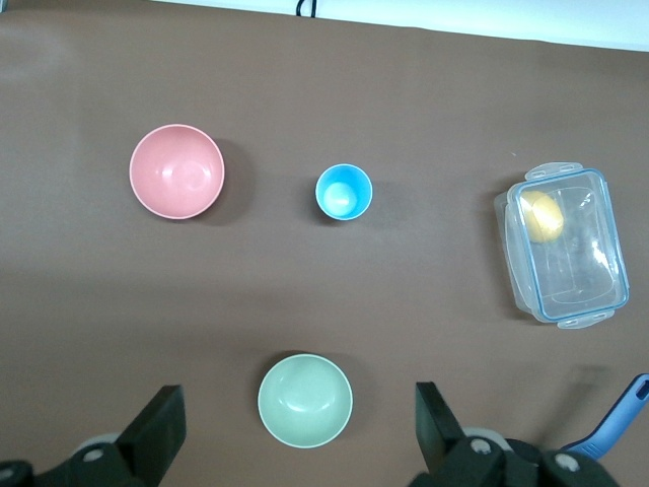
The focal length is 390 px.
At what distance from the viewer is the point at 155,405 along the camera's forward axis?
13.0 cm

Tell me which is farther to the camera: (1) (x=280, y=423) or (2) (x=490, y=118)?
(2) (x=490, y=118)

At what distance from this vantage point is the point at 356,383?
613mm

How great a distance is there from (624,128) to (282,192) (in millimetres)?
555

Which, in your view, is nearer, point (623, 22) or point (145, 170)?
point (145, 170)

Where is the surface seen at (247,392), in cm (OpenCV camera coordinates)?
(-12.3, 22.9, 60.9)

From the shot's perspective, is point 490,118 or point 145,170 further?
point 490,118

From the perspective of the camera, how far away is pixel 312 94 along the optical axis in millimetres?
613

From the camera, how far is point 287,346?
61.1 cm

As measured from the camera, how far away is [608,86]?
0.622 meters

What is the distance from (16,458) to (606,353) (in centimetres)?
93.4

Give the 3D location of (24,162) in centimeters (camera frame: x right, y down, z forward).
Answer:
(-46.8, -12.7, 60.1)

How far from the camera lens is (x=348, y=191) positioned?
60.5cm

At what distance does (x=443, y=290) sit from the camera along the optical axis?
616mm

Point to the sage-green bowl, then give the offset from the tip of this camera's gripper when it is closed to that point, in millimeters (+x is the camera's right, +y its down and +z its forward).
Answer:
[304,400], offset (-23, 179, 438)

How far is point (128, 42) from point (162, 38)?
0.177ft

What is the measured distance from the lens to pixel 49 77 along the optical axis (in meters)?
0.604

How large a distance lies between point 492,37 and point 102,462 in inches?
28.48
